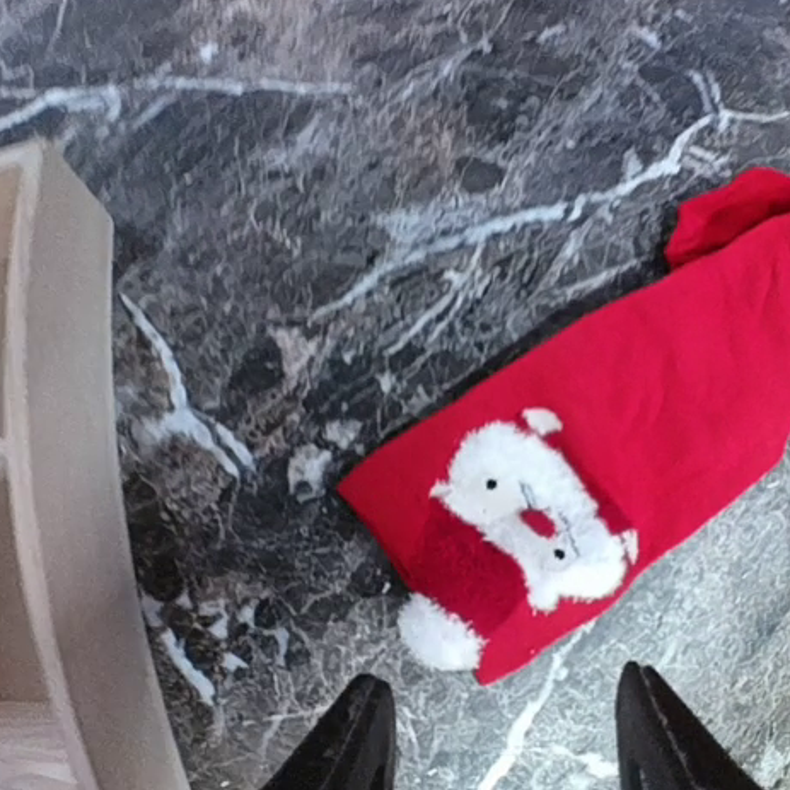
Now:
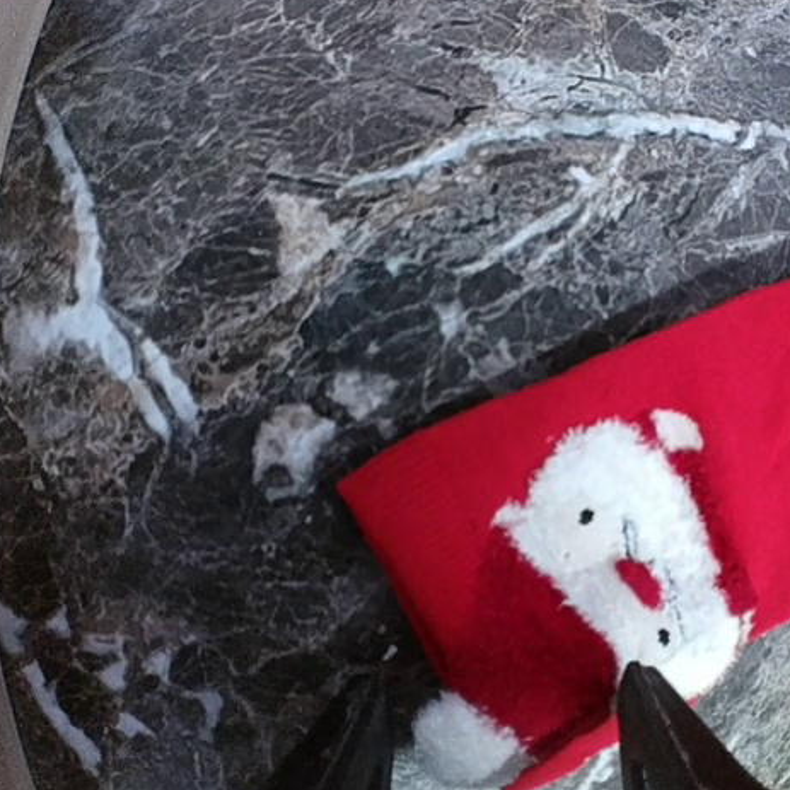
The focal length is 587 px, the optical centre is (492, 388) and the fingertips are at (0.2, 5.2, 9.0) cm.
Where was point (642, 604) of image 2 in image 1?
[539, 535]
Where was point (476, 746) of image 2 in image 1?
[438, 626]
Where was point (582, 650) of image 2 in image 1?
[501, 566]
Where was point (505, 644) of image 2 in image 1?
[450, 566]
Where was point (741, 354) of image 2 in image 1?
[581, 362]
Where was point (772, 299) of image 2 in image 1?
[597, 319]
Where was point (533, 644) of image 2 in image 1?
[467, 565]
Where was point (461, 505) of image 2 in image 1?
[408, 488]
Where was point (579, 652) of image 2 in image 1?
[499, 568]
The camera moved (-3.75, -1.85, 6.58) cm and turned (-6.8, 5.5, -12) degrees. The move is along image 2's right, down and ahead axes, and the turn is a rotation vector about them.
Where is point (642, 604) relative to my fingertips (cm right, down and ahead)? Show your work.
Same point in image 1: (539, 535)
Lens distortion: significant, but it mostly cancels in the depth
Corrected for the turn = (539, 535) rotated by (6.8, -5.5, 12) degrees = (459, 464)
Disparity in x = 459 - 642 = -183 px
Pixels from centre = 459 - 492 = -33 px
Depth = (focal length * move right - pixels from centre * move ahead) / disparity = (587 * (-3.75) - (-33) * 6.58) / (-183) = (-2201.25 - (-217.14)) / (-183) = -1984.11 / (-183) = 10.8 cm
Right of the camera: about 3.0 cm
Down from the camera: about 4.3 cm
Offset = (right, down, depth) - fingertips = (3.0, 4.3, 10.8) - (0.2, 5.2, 9.0) = (2.8, -0.9, 1.8) cm
Would the fingertips close on that exact spot? no
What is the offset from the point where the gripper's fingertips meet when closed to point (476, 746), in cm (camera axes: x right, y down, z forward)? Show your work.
Same point in image 1: (438, 626)
Lens distortion: too large to triangulate
Depth by eye: about 8.3 cm
Right of the camera: about -0.3 cm
Down from the camera: about 5.8 cm
Offset = (right, down, depth) - fingertips = (-0.3, 5.8, 8.3) - (0.2, 5.2, 9.0) = (-0.5, 0.6, -0.7) cm
Would the fingertips close on that exact spot? yes
